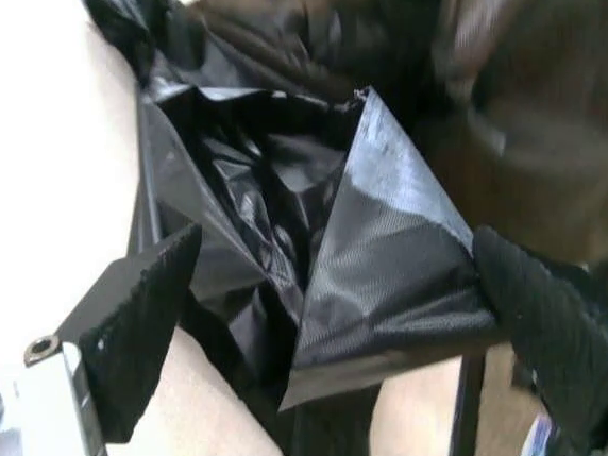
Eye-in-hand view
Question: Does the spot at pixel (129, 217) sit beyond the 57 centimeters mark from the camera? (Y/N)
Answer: N.

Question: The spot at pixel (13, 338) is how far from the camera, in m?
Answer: 0.215 meters.

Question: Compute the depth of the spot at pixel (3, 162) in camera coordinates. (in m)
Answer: 0.231 meters.

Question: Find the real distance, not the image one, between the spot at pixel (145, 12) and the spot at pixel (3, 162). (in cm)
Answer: 12.7 centimeters.

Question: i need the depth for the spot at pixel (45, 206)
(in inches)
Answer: 9.4 inches.

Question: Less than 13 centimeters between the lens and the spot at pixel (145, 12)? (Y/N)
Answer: N.

